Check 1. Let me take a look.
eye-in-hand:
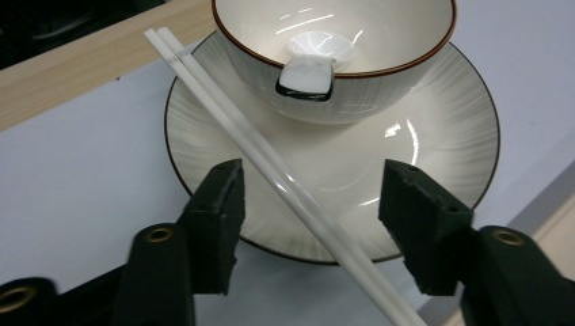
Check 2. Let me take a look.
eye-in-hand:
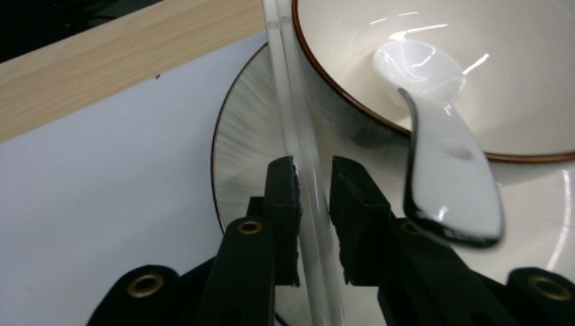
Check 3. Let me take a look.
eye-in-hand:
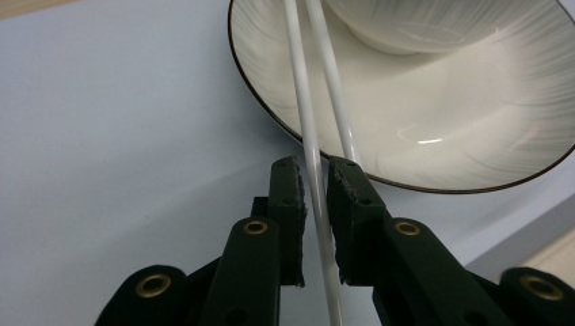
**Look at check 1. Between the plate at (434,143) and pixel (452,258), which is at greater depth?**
The plate at (434,143) lies farther out.

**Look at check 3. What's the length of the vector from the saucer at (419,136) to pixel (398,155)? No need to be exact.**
Around 2 cm.

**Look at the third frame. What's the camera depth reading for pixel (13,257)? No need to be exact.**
12 cm from the camera.

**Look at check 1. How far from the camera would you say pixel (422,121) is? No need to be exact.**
Somewhere near 18 cm.

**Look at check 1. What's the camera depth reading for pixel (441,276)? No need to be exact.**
7 cm from the camera.

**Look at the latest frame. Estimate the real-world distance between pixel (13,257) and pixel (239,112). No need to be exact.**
~12 cm

